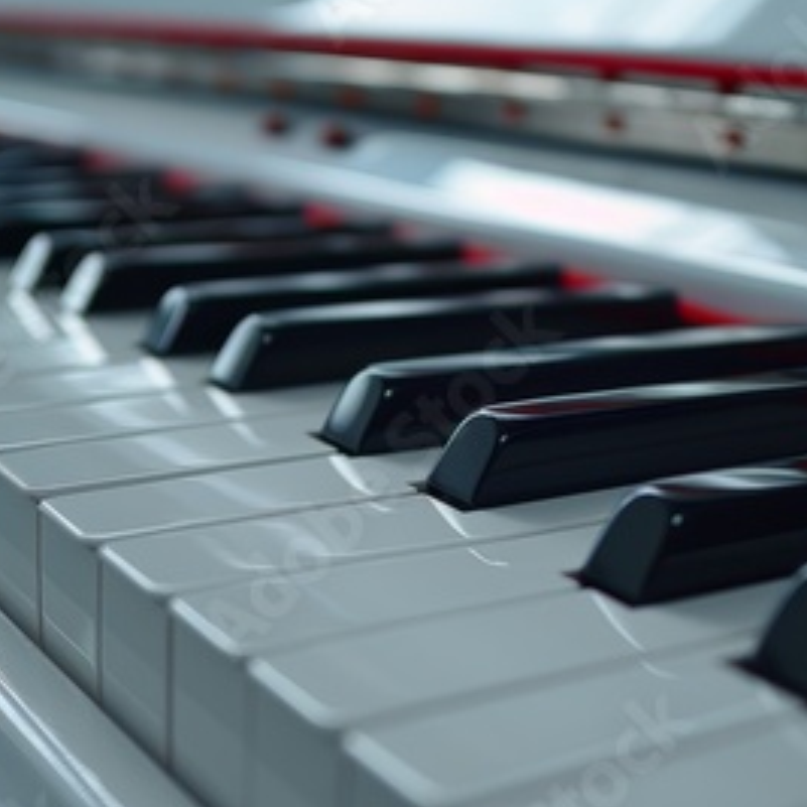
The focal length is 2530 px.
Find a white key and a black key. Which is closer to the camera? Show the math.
White key: at (279, 560), depth ≈ 25.6 cm
Black key: at (690, 424), depth ≈ 28.4 cm
Comparison: 25.6 < 28.4
Answer: white key
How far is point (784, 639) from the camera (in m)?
0.227
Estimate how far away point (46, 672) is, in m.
0.270
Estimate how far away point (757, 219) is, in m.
0.362
